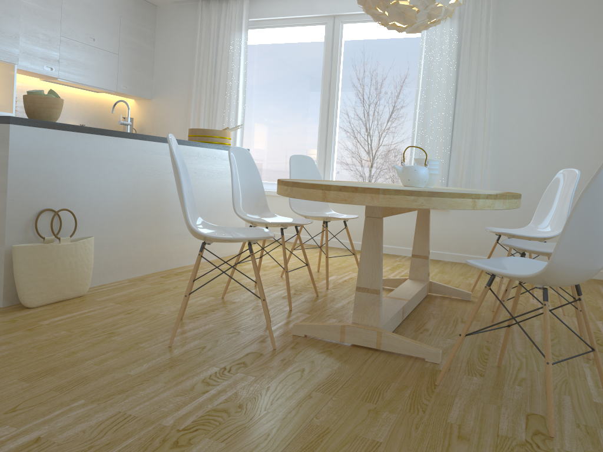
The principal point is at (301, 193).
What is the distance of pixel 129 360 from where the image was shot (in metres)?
2.01

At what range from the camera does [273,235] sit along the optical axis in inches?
93.5

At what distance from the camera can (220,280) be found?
3.54 meters

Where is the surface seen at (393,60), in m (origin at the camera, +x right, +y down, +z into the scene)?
(0.95, -1.36, 5.35)

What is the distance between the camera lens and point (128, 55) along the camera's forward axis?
604cm

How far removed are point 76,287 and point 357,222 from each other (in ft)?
10.4

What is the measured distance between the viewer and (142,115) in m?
6.52

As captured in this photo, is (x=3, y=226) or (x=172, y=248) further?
(x=172, y=248)

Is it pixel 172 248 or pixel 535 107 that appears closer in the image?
pixel 172 248

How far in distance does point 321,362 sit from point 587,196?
1.16 m

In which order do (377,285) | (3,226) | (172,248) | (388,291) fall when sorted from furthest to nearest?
1. (172,248)
2. (388,291)
3. (3,226)
4. (377,285)

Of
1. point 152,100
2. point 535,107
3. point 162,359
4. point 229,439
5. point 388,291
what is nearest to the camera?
point 229,439

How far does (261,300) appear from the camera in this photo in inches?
89.1

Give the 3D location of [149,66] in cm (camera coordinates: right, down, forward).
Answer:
(-186, -155, 638)

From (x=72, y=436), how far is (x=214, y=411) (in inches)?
16.1

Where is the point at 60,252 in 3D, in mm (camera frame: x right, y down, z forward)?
(-1251, 310, 2711)

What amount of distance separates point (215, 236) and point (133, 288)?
1.23m

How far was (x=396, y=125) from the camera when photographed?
5347 mm

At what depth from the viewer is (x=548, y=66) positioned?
470cm

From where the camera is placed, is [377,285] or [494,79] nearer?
[377,285]

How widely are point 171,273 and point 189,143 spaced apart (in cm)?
98

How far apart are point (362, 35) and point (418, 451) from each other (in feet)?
15.4

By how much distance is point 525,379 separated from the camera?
6.80 feet
